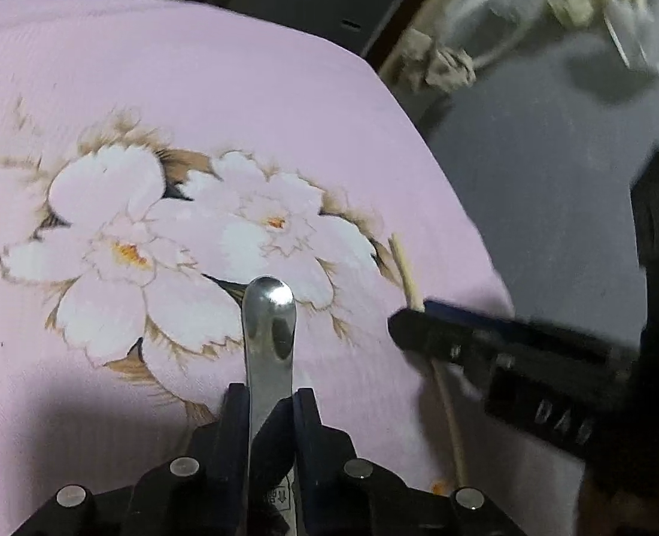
Checking the spot at 491,39 against the spot at 257,130, the one with less depth is the spot at 257,130.
The spot at 50,454 has a depth from the camera of 7.6 centimeters.
Checking the spot at 54,428 against the spot at 553,217, the farther from the camera turns out to be the spot at 553,217.
From the lens, the spot at 547,319 is about 61.9 centimeters away.
From where the picture was taken, the spot at 32,150 is about 12.4 centimeters away.
The spot at 54,428 and the spot at 32,150 sit about 12.7 centimeters from each other.
